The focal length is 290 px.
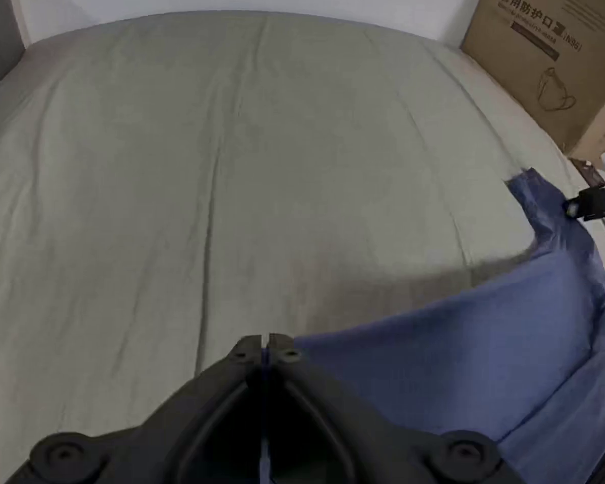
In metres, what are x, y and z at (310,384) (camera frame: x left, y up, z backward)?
(-0.003, -0.040, -0.075)

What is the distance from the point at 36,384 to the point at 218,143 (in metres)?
0.31

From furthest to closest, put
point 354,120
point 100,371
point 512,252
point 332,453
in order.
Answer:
1. point 354,120
2. point 512,252
3. point 100,371
4. point 332,453

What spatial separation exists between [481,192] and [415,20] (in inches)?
31.82

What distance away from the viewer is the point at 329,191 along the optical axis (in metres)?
0.31

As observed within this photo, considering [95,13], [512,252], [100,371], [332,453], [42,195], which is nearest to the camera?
[332,453]

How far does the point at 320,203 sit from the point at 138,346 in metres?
0.21

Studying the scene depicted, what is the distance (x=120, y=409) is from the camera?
0.532 feet

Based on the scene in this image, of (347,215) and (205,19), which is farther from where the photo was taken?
(205,19)

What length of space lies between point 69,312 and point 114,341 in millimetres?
52

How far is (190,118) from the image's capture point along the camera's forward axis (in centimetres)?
32.9

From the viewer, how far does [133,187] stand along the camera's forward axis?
0.26 meters

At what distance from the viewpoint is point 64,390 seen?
0.505 ft

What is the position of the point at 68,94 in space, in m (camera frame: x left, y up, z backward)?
(0.382, 0.243, -0.326)

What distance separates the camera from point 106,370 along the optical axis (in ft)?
0.57

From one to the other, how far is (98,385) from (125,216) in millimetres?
158

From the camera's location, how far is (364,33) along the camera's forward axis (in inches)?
25.98

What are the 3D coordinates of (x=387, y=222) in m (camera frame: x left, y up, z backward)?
(-0.090, 0.019, -0.300)

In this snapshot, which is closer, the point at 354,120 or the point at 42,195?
the point at 42,195

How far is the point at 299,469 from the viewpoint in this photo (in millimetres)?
73

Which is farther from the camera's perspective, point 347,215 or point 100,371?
point 347,215

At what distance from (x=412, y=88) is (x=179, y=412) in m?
0.61

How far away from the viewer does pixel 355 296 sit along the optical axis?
0.25m
